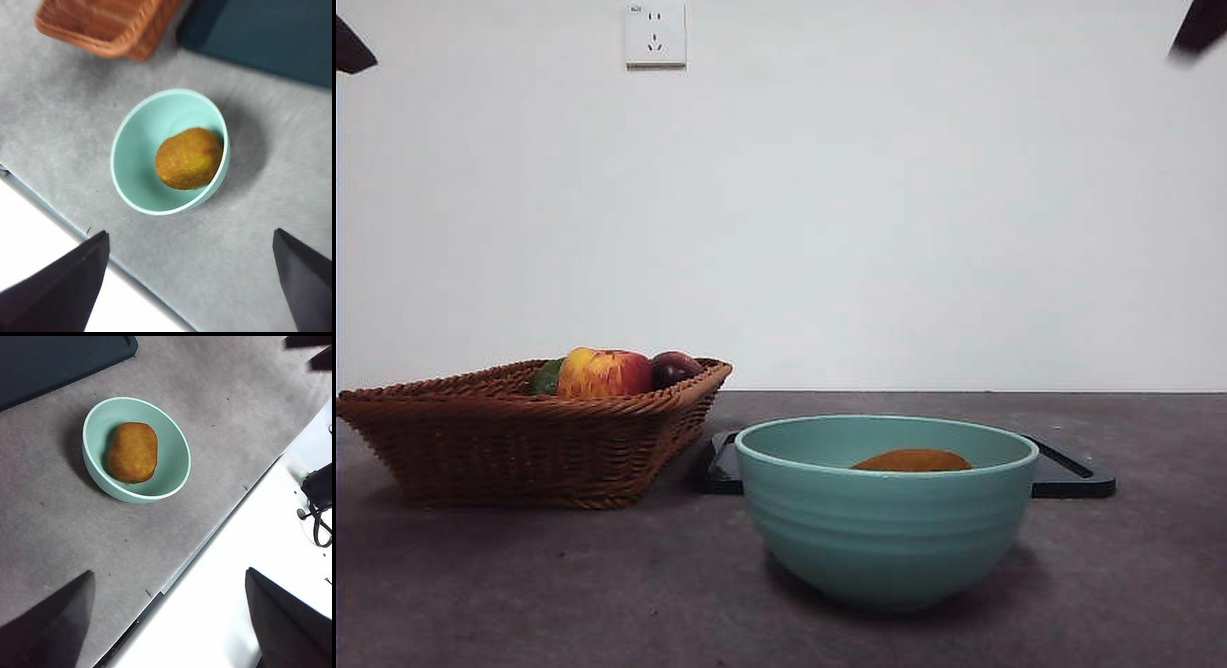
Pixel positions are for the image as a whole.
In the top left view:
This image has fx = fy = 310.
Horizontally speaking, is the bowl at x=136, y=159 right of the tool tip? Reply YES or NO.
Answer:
NO.
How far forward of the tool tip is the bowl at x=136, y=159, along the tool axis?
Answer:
207 millimeters.
